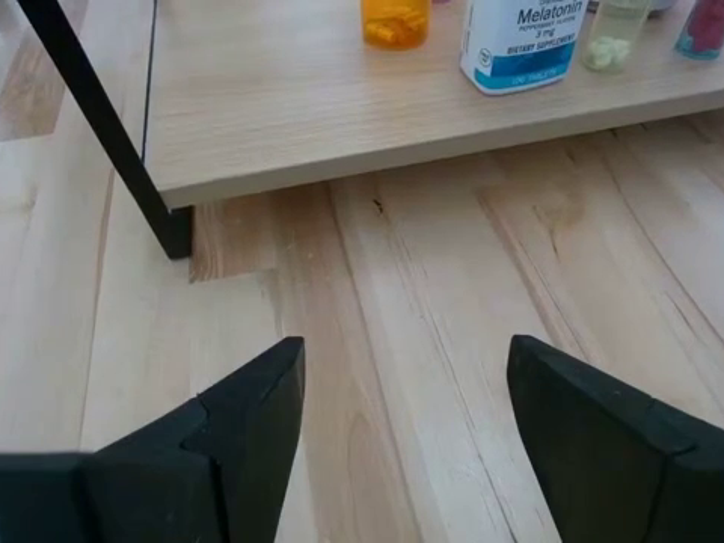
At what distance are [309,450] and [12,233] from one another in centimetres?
20.7

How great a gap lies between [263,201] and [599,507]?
0.234 meters

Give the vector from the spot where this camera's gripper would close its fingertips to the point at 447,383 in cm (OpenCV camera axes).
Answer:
(2.3, 2.8, 9.6)

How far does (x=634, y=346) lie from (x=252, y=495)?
0.191 metres

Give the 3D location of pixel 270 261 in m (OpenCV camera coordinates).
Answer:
(-0.045, -0.005, 0.249)

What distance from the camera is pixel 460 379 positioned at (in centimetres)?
20.6

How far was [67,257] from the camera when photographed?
257mm

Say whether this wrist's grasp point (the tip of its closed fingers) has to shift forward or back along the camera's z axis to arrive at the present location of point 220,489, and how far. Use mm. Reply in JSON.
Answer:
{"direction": "back", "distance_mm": 46}

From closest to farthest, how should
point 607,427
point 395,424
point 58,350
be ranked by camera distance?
1. point 607,427
2. point 395,424
3. point 58,350

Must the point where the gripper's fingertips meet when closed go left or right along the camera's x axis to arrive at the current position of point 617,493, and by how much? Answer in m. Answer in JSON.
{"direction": "right", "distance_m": 0.023}

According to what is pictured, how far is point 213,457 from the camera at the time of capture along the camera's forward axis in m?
0.061

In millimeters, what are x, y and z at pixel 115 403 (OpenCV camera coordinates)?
(-103, 55, 206)

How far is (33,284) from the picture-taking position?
246 mm

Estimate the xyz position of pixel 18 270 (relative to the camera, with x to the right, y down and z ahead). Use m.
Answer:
(-0.175, 0.000, 0.252)

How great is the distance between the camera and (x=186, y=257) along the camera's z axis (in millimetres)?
252

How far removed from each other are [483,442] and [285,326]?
9.8cm

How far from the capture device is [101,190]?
0.286 m

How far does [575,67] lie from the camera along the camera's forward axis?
0.259 meters

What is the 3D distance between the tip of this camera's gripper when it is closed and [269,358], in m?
0.033

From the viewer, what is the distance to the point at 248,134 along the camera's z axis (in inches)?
9.37

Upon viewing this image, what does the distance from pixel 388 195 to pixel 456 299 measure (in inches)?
2.99

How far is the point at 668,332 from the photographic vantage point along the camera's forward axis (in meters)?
0.214

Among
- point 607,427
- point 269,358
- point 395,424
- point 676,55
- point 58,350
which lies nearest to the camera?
point 607,427

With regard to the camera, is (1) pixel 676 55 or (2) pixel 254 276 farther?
(1) pixel 676 55

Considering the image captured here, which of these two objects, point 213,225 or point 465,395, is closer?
point 465,395

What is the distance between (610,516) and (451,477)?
0.395 ft

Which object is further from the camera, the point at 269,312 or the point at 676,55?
the point at 676,55
